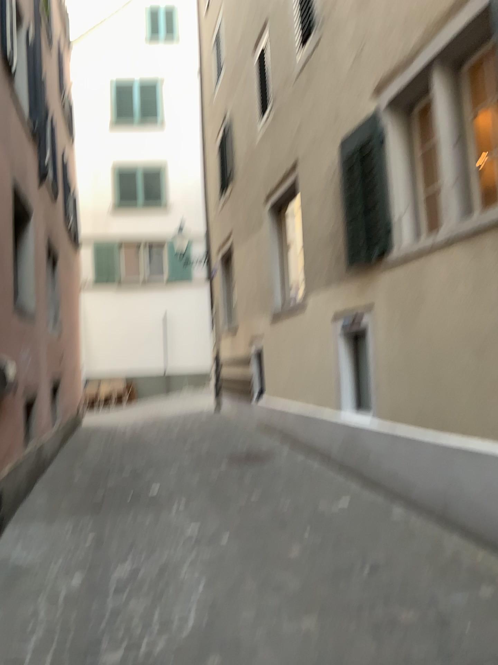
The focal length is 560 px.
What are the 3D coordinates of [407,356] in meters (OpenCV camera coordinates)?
(1.41, 0.23, 5.00)

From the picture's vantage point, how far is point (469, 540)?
4.03 m

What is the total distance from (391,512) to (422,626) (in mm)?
1881

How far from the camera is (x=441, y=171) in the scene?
459 cm

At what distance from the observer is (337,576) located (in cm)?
351

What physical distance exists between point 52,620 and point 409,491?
3.07m

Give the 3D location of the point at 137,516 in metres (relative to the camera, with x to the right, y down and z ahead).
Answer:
(-1.00, 1.66, 4.95)

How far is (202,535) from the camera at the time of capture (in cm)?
442

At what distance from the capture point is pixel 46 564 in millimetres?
3957

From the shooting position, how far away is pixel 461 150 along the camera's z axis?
4504 millimetres

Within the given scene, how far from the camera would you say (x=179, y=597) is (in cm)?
337

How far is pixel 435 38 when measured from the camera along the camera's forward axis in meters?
4.32

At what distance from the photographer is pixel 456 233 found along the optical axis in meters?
4.30

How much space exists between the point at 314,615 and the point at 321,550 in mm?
918

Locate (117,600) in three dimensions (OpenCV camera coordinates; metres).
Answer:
(-0.81, 1.64, 3.38)
